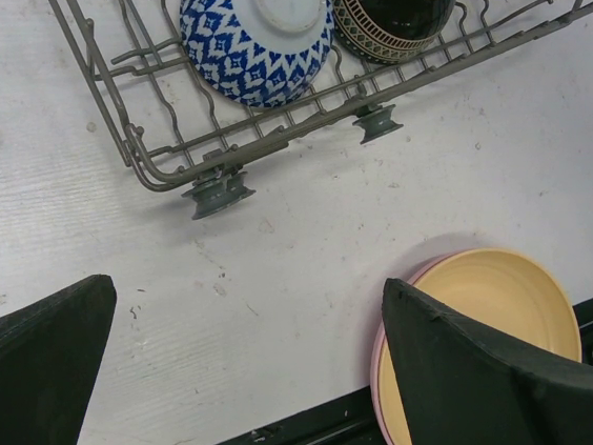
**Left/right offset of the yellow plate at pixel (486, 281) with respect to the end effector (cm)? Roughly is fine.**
Right: 20 centimeters.

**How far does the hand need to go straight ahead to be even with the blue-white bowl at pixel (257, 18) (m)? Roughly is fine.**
0.21 meters.

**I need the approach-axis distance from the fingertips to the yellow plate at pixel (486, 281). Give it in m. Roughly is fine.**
0.14 meters.

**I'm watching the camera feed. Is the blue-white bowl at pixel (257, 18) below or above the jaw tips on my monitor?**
Above.

